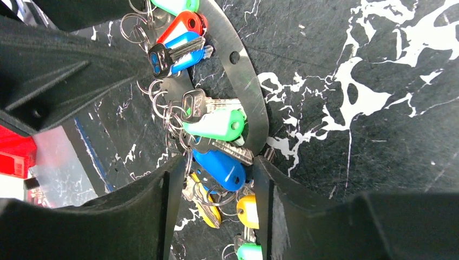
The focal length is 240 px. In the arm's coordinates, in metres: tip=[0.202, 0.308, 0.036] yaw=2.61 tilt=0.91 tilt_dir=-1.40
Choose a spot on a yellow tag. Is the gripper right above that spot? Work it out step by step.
Yellow tag: at (247, 214)
Going straight down, the gripper lands at: (229, 155)
Offset right in the picture ≈ 0.015 m
Offset up in the picture ≈ -0.039 m
Picture right, in the arm's axes = (cos(yaw), sin(yaw)) = (cos(2.61), sin(2.61)) = (-0.862, 0.507)
Picture up, in the arm's axes = (-sin(yaw), cos(yaw)) = (-0.507, -0.862)
Move = offset right × picture right + offset up × picture up = 0.015 × (-0.862, 0.507) + (-0.039) × (-0.507, -0.862) = (0.007, 0.041) m
New position = tip + move = (0.202, 0.308) + (0.007, 0.041) = (0.209, 0.349) m
Length of the move = √(0.007² + 0.041²) = 0.042 m
Lined up (within 0.02 m)? 0.042 ≥ 0.02, so no
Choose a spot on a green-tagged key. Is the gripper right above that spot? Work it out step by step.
Green-tagged key: at (220, 124)
Going straight down, the gripper lands at: (229, 155)
Offset right in the picture ≈ -0.006 m
Offset up in the picture ≈ 0.021 m
Picture right, in the arm's axes = (cos(yaw), sin(yaw)) = (cos(2.61), sin(2.61)) = (-0.862, 0.507)
Picture up, in the arm's axes = (-sin(yaw), cos(yaw)) = (-0.507, -0.862)
Move = offset right × picture right + offset up × picture up = -0.006 × (-0.862, 0.507) + 0.021 × (-0.507, -0.862) = (-0.005, -0.021) m
New position = tip + move = (0.202, 0.308) + (-0.005, -0.021) = (0.197, 0.287) m
Length of the move = √((-0.005)² + (-0.021)²) = 0.022 m
Lined up (within 0.02 m)? 0.022 ≥ 0.02, so no
